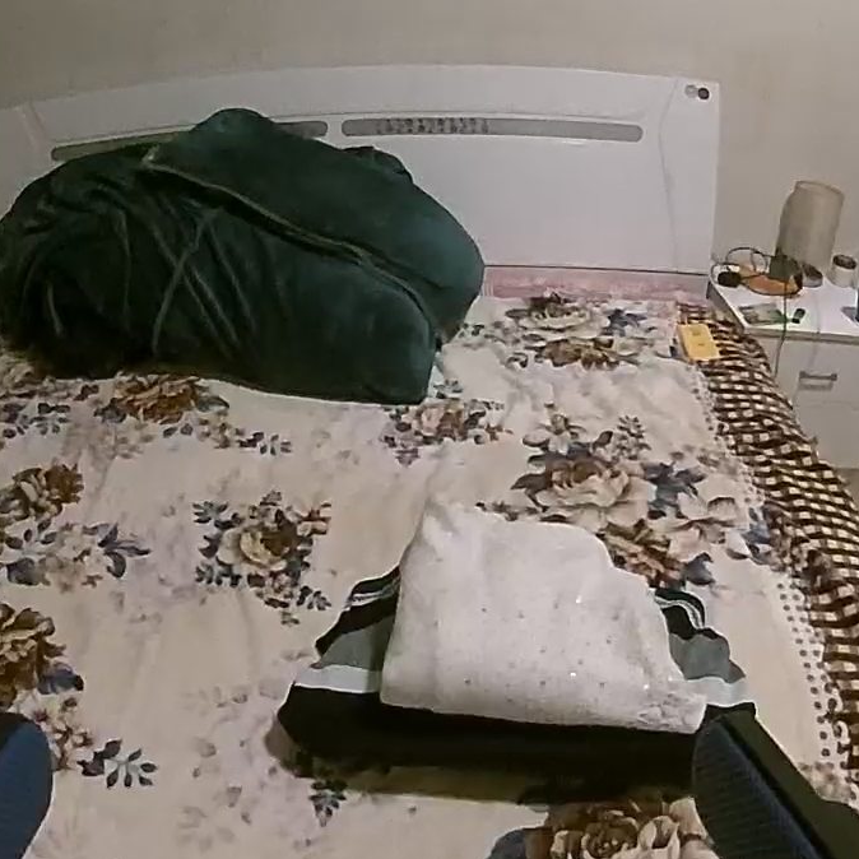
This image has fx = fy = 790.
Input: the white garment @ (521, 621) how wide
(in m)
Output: About 0.24 m across.
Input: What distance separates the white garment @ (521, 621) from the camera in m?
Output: Approximately 0.65 m.
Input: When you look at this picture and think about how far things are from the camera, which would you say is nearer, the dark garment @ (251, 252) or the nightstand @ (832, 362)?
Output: The dark garment is nearer.
